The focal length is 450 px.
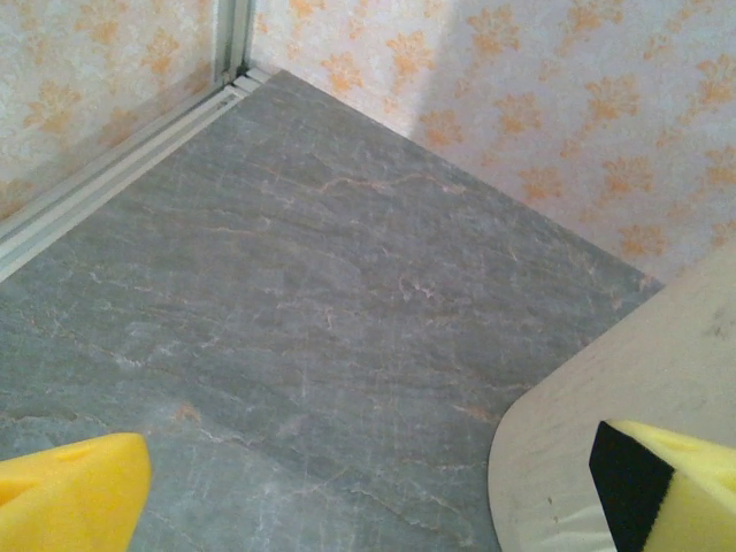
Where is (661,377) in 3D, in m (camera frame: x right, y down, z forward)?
(0.148, 0.050, 0.221)

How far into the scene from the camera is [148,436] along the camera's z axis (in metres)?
0.31

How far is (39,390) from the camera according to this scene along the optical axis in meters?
0.30

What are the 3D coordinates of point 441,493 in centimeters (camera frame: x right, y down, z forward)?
(6.0, 16.7, 34.6)

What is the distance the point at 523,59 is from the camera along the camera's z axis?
1.561 feet

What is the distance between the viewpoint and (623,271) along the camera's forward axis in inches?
22.57

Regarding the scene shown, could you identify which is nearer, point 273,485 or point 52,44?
point 273,485

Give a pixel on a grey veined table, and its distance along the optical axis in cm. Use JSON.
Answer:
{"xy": [323, 288], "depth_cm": 42.0}

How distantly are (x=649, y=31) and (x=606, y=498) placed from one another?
48.1cm

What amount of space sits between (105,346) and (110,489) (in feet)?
0.94

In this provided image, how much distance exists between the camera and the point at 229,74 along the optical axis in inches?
23.35

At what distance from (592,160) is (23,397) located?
579mm

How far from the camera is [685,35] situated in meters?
0.41

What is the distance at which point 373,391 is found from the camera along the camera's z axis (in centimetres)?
37.7

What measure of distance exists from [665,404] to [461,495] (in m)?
0.19

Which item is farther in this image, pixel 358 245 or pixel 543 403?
pixel 358 245

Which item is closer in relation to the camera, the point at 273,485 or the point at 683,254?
the point at 273,485

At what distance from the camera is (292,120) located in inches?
21.33
